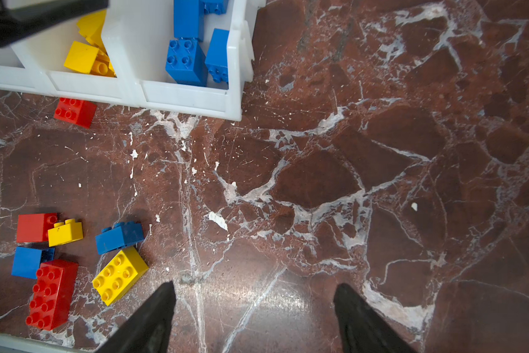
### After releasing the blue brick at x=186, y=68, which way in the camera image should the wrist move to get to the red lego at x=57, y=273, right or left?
left

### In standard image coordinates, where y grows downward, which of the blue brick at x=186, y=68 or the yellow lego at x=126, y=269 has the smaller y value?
the blue brick

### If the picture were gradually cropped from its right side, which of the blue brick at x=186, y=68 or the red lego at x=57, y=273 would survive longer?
the red lego

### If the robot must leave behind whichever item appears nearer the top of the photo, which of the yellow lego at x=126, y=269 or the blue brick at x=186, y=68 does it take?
the yellow lego

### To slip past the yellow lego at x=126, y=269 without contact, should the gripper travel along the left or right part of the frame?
right

